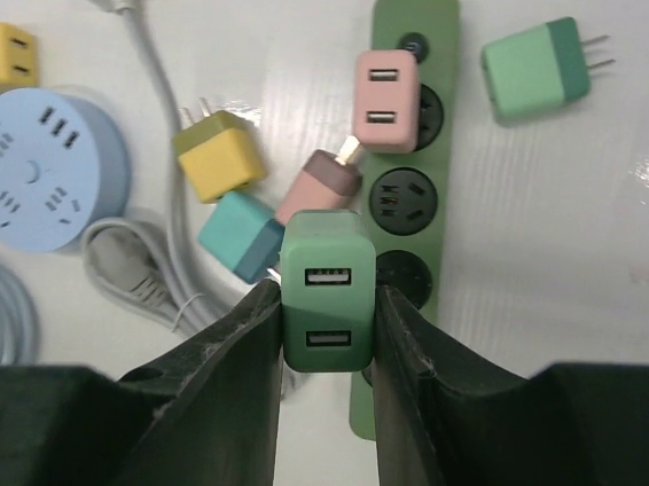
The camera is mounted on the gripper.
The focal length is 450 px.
Between the surface at [568, 86] and the surface at [492, 144], the one that lies farther from the camera is the surface at [492, 144].
From where the picture was taken, the surface at [494, 6] is about 248 mm away.
Along the camera's viewing axis, the surface at [583, 128] is 242 mm out.
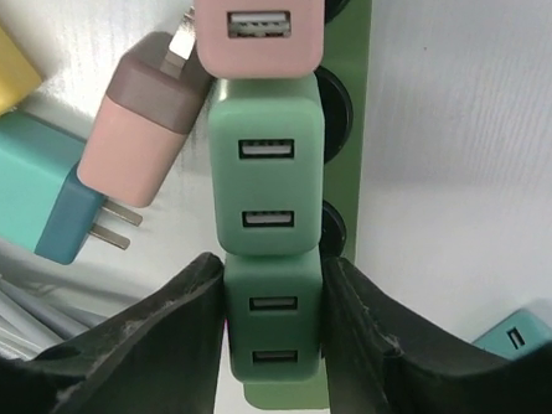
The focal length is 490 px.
Between the surface at [149, 105] and the surface at [419, 218], the one that lies farther from the camera is the surface at [419, 218].
From where the picture was taken, the surface at [256, 246] is about 120 mm away.
Along the camera's viewing axis, the surface at [364, 392] is 81 mm out.
